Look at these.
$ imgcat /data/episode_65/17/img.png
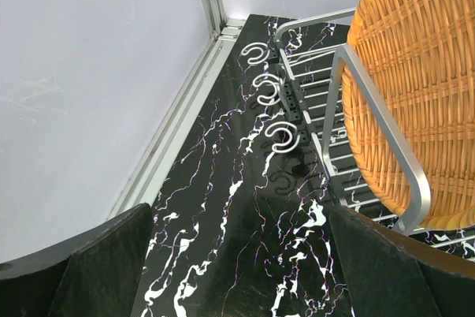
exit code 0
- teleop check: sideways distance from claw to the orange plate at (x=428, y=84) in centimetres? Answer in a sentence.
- It's 11.5 cm right.
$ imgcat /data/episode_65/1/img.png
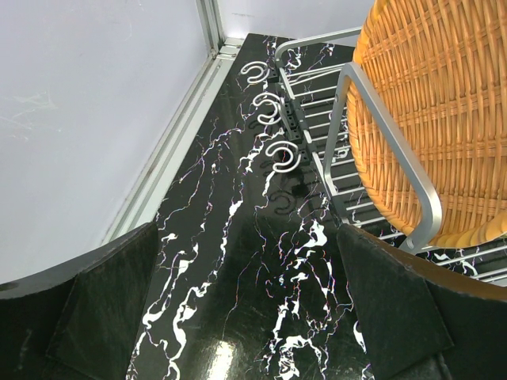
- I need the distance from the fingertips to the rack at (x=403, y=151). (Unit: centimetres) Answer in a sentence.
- It's 11.3 cm.
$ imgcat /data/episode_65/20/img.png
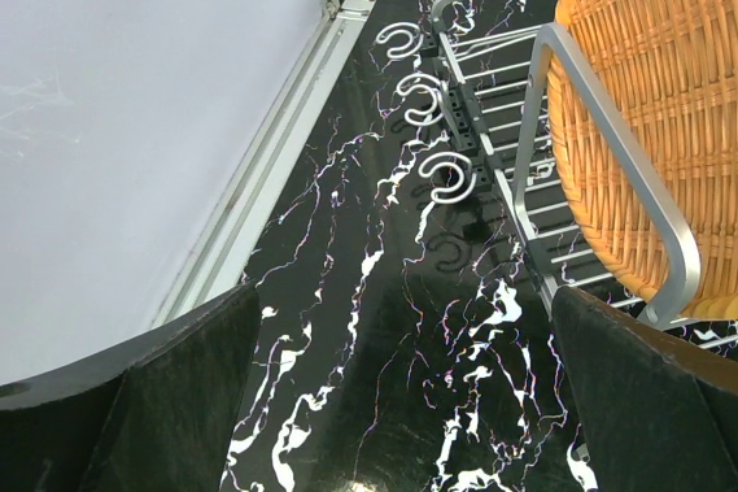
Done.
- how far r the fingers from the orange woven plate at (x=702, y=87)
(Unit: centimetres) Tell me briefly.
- About 13.9 cm straight-line.
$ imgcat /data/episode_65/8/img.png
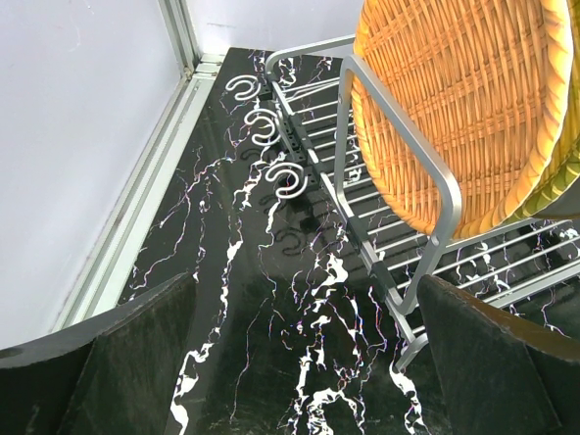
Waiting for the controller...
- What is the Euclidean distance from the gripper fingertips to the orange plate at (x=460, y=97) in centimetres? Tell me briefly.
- My estimate: 14.0 cm.
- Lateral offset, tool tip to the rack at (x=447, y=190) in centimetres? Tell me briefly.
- For the rack at (x=447, y=190): 7.2 cm right.
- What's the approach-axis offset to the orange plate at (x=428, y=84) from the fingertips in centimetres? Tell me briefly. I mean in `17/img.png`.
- Estimated 8.5 cm.
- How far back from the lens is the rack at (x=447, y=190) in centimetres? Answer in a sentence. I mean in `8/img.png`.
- I'd say 20.2 cm.
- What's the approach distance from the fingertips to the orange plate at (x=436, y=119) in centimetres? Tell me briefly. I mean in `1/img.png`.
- Close to 7.9 cm.
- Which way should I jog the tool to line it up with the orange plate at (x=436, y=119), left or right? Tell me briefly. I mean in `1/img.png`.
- Confirmed: right.
